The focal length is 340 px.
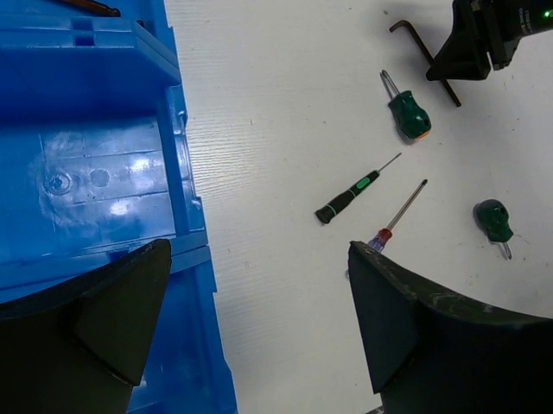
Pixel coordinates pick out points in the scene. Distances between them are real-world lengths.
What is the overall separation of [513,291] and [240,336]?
409mm

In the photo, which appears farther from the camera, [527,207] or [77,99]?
[527,207]

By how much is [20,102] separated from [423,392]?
32.9 centimetres

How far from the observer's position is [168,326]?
32.0 cm

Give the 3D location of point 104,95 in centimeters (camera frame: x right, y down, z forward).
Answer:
(-14.1, -9.8, 28.6)

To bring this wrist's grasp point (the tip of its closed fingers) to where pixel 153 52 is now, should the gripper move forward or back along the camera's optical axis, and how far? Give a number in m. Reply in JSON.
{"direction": "forward", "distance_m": 0.104}

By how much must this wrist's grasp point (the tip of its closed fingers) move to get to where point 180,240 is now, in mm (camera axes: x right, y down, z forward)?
(-58, 4, 90)

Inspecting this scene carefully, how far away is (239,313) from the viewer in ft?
1.137

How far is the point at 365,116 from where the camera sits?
41.9 cm

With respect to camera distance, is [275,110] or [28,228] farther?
[275,110]

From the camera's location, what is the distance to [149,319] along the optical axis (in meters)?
0.125

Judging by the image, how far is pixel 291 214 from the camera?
0.375 meters

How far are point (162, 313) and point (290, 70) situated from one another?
11.64 inches

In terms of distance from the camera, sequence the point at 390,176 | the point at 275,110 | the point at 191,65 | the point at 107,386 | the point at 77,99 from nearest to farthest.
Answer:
the point at 107,386, the point at 77,99, the point at 191,65, the point at 275,110, the point at 390,176

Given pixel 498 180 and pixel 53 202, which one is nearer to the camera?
pixel 53 202

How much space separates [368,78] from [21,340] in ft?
1.457

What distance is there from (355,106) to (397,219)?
0.490ft

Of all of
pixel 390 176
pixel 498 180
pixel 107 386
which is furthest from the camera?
pixel 498 180

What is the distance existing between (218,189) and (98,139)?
12.1 cm

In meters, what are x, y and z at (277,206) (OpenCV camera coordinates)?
(0.008, -0.004, 0.370)

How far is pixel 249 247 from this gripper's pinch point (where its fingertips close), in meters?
0.208

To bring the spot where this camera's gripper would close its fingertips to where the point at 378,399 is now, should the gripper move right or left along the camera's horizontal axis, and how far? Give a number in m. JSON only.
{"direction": "right", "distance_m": 0.040}

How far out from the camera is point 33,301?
8.1 cm

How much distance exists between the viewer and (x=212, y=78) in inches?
14.02

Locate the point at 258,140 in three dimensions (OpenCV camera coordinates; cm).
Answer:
(-1.2, -7.6, 36.9)

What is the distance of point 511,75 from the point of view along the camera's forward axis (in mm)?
520

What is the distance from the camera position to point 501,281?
479mm
